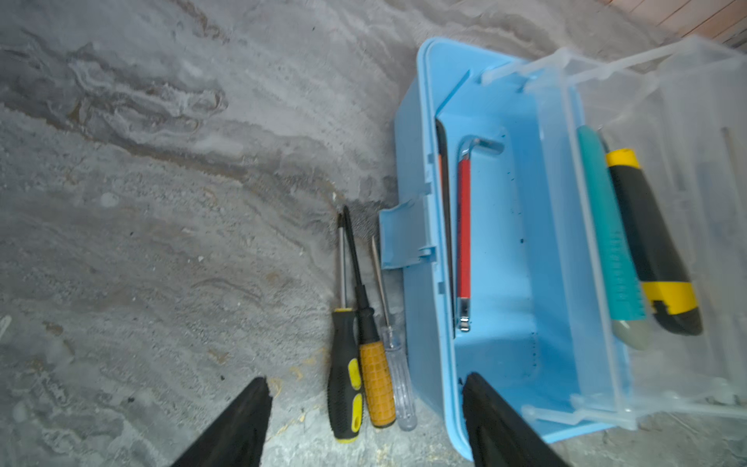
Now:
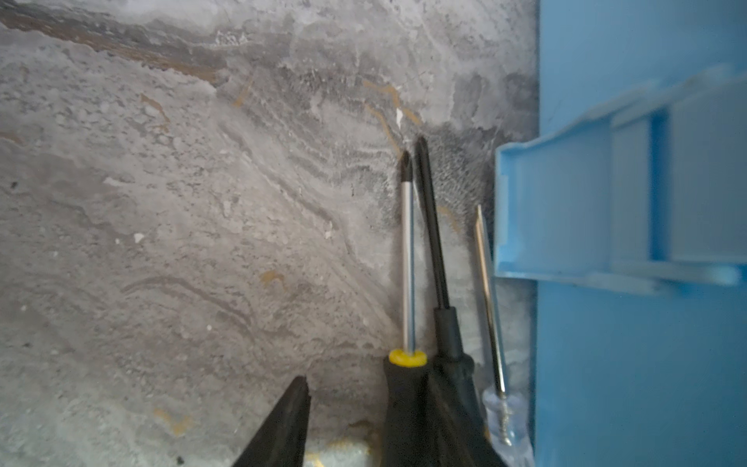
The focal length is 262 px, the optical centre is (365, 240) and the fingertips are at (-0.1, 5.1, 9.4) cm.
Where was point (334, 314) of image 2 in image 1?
[305, 293]
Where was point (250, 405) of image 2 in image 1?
[261, 344]
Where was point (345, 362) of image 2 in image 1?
[311, 318]
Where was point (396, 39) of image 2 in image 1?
[331, 160]
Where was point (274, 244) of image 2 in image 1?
[273, 259]
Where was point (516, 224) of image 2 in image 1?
[390, 245]
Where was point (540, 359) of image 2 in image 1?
[406, 309]
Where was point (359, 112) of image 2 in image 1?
[314, 194]
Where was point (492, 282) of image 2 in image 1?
[381, 273]
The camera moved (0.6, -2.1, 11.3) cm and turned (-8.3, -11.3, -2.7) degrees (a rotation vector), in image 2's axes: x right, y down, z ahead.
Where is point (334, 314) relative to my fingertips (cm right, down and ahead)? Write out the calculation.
Match in image 1: (305, 293)
Lens distortion: small
Corrected for the turn = (305, 293) rotated by (8.3, 11.3, 2.7) degrees = (357, 252)
Parallax in y = 252 − 314 = -62 px
Pixels from centre = 252 − 240 = 12 px
Depth = (focal length × move down − pixels from centre × move ahead) ÷ parallax = (262 × (-2.1) − 12 × 11.3) ÷ (-62) = (-550.2 − 135.6) ÷ (-62) = -685.8 ÷ (-62) = 11.1 cm
Right of the camera ≈ -1.3 cm
Down from the camera ≈ 2.9 cm
Offset = (right, down, depth) − fingertips = (-1.3, 2.9, 11.1) − (-0.1, 5.1, 9.4) = (-1.2, -2.2, 1.7) cm
Between the fingers? no
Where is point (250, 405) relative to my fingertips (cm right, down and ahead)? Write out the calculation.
Match in image 1: (261, 344)
Lens distortion: small
Corrected for the turn = (261, 344) rotated by (8.3, 11.3, 2.7) degrees = (317, 294)
Parallax in y = 294 − 405 = -111 px
Pixels from centre = 294 − 240 = 54 px
Depth = (focal length × move down − pixels from centre × move ahead) ÷ parallax = (262 × (-2.1) − 54 × 11.3) ÷ (-111) = (-550.2 − 610.2) ÷ (-111) = -1160.4 ÷ (-111) = 10.5 cm
Right of the camera ≈ -4.6 cm
Down from the camera ≈ 6.1 cm
Offset = (right, down, depth) − fingertips = (-4.6, 6.1, 10.5) − (-0.1, 5.1, 9.4) = (-4.5, 1.0, 1.1) cm
Between the fingers? maybe
